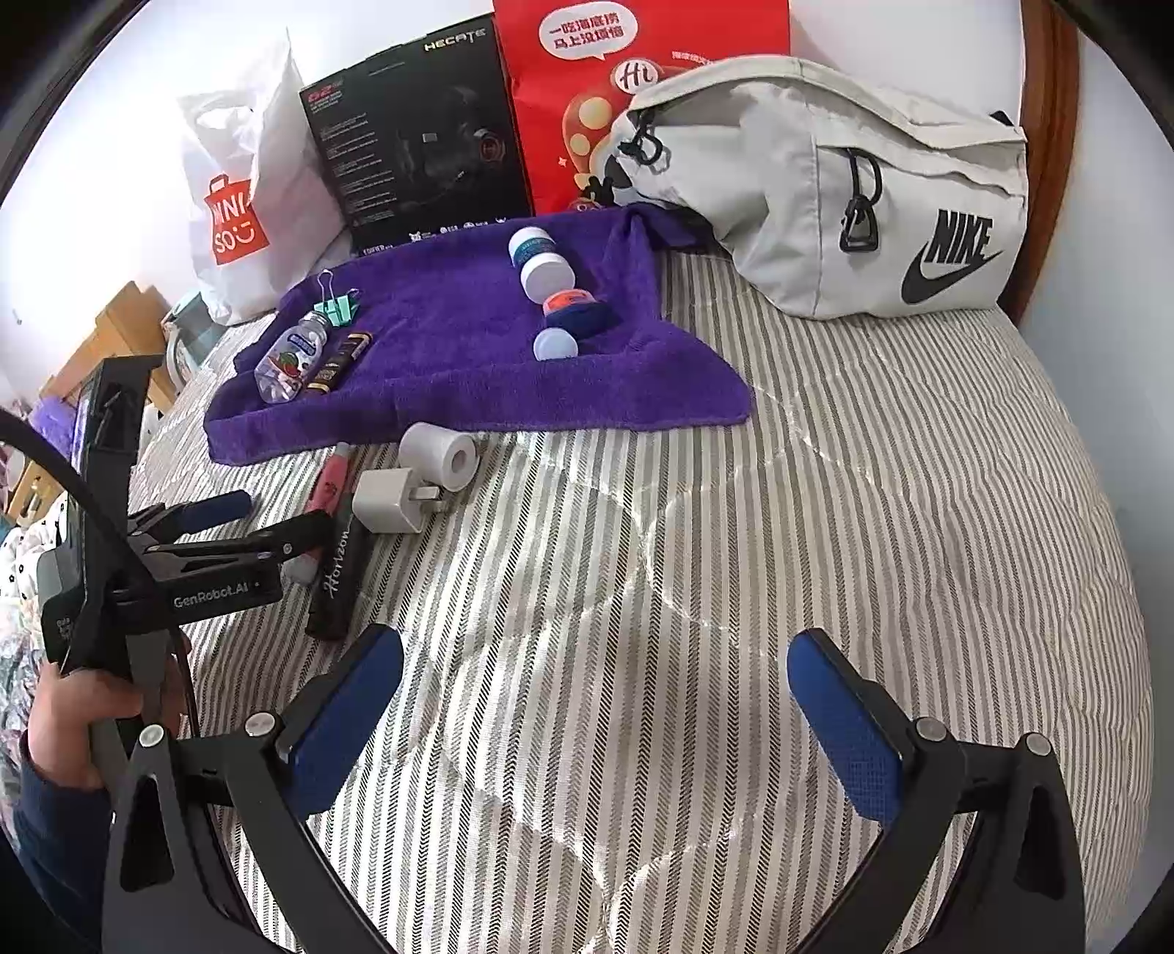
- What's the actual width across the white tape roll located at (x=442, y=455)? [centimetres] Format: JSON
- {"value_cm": 2.7}
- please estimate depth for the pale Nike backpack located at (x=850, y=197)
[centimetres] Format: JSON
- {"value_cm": 18.8}
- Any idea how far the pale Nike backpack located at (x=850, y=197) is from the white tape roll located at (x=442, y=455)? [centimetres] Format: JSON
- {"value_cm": 26.8}
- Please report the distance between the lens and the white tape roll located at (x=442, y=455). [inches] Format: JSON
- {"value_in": 7.9}
